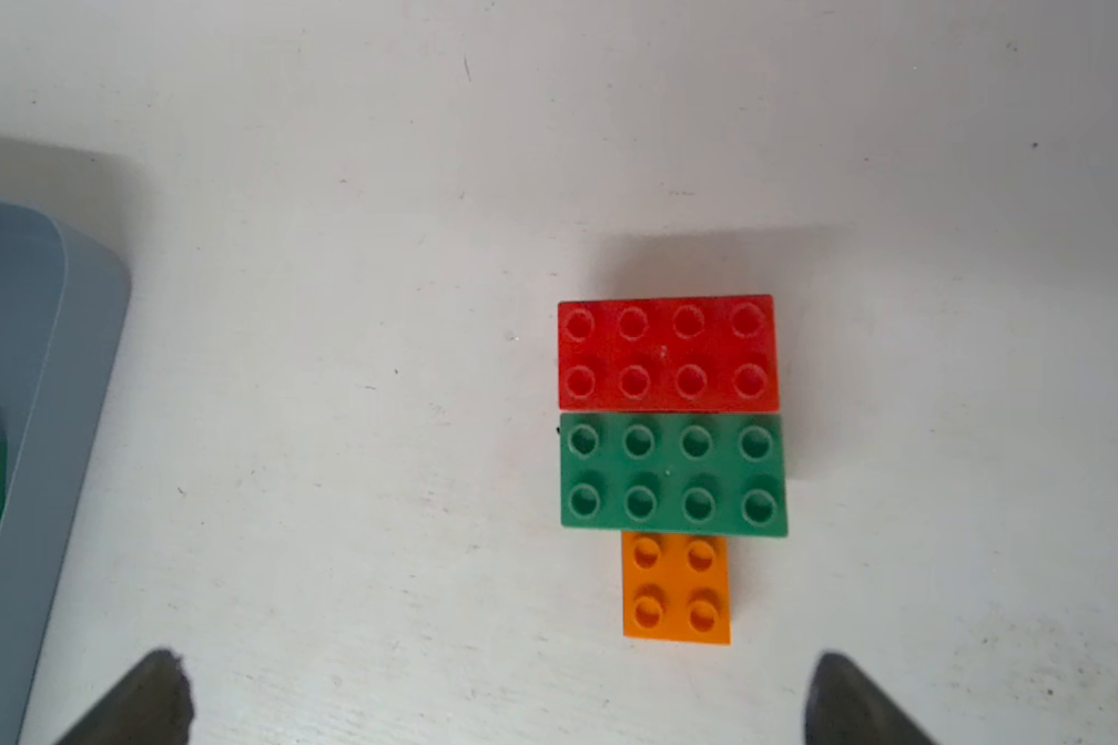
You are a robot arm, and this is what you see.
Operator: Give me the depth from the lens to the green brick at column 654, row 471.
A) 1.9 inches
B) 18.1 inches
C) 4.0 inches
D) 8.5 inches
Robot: D
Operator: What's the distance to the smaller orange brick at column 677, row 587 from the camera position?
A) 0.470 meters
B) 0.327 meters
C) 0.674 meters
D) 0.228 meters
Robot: D
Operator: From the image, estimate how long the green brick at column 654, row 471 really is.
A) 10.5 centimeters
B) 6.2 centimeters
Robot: B
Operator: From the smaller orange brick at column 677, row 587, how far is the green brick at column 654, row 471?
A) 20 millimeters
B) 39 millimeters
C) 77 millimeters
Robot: B
